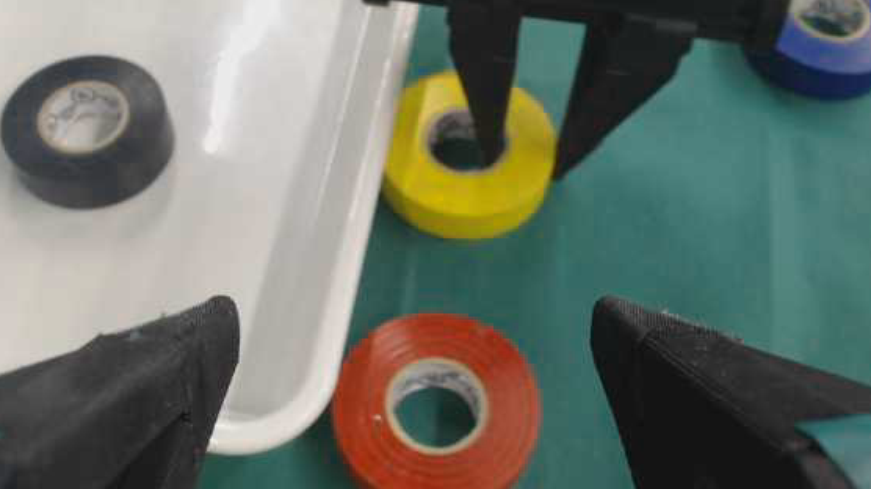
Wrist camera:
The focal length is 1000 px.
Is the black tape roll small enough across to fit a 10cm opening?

Yes

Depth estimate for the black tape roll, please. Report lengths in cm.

41.9

